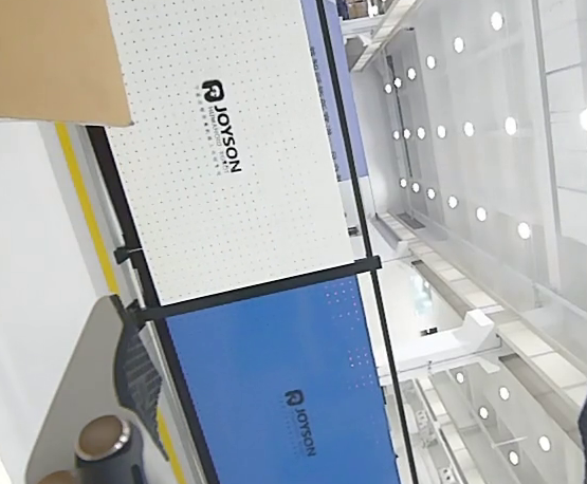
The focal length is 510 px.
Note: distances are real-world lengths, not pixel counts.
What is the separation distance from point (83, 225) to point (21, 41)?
206.5cm

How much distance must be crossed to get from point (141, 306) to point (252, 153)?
875 mm

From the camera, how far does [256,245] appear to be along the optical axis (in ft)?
8.146

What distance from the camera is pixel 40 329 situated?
1.824 meters

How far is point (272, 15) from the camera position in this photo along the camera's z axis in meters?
2.288

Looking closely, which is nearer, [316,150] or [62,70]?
[62,70]

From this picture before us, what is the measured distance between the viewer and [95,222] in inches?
93.24

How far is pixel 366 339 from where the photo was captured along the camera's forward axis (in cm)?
255.4

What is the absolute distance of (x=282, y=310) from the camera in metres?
2.531

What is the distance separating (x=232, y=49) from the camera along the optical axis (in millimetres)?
2324

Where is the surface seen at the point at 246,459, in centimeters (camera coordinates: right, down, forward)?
(-25.2, 113.2, 266.4)

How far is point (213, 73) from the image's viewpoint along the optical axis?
235.0 cm

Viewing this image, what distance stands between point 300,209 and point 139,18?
42.28 inches

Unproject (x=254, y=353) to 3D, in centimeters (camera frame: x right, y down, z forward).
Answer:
(-21.1, 58.2, 256.8)

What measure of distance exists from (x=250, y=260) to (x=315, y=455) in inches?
42.02

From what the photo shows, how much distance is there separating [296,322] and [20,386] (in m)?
1.187

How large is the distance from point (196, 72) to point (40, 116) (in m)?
2.161

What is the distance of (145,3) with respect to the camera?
2306mm

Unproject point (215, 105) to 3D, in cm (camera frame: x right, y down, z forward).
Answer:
(-36.9, -57.3, 237.6)
